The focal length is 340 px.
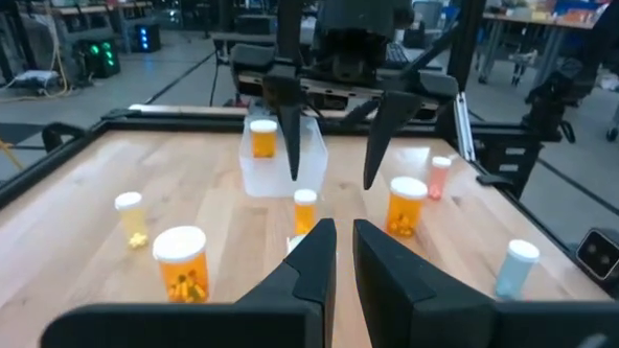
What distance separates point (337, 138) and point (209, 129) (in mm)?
268

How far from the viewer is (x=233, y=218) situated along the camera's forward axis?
0.448m

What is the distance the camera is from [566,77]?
0.649 metres

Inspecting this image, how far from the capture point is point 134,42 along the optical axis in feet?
15.696

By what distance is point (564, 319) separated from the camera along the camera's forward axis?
0.035 m

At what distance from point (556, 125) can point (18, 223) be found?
0.966 meters

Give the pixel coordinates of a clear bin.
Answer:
(281, 163)

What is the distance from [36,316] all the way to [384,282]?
1.193 feet

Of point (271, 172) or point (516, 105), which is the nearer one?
point (271, 172)

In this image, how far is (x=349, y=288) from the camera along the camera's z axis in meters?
0.348

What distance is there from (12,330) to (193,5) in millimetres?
5382

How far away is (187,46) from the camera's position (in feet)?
17.315

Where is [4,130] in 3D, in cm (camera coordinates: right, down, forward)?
(-249.6, -36.0, 278.3)

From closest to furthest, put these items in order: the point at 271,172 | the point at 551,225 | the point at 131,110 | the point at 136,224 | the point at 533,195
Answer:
the point at 136,224
the point at 271,172
the point at 131,110
the point at 551,225
the point at 533,195

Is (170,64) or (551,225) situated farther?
(170,64)

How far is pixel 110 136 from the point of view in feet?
2.208

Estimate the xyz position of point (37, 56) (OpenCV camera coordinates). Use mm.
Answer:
(-2863, -1231, 3573)

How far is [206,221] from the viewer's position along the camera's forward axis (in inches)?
17.44
